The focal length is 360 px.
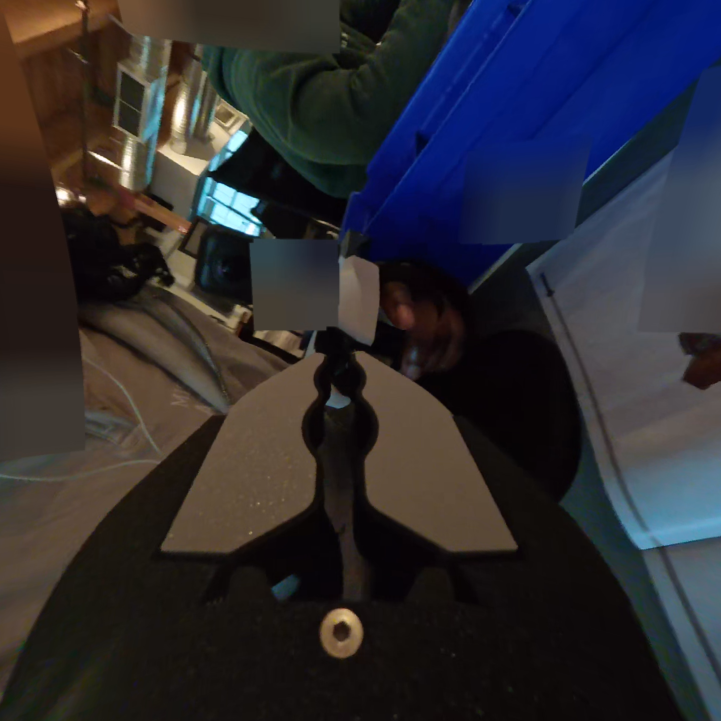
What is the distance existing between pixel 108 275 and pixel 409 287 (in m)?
0.24

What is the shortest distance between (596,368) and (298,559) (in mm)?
185

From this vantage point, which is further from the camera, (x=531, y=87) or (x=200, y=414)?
(x=200, y=414)

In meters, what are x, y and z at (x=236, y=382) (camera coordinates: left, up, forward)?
(0.113, -0.021, 0.321)

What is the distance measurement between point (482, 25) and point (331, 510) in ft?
1.47

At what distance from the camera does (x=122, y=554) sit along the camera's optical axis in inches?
2.30

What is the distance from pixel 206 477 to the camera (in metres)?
0.07

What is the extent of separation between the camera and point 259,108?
29.70 inches

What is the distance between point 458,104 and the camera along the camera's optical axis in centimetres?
22.2

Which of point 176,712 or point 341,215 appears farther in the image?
point 341,215

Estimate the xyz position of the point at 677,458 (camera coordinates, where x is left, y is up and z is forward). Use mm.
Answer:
(-123, -39, 144)

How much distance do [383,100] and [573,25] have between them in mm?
604

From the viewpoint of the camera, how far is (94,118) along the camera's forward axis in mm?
4440

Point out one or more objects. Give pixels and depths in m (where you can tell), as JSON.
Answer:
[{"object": "green sleeve", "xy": [310, 108], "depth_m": 0.723}, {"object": "blue bin", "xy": [473, 140]}]

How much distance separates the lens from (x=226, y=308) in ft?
7.92

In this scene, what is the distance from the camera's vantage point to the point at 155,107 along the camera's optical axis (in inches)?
173.79

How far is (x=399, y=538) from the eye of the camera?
64mm

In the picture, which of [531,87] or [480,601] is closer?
[480,601]
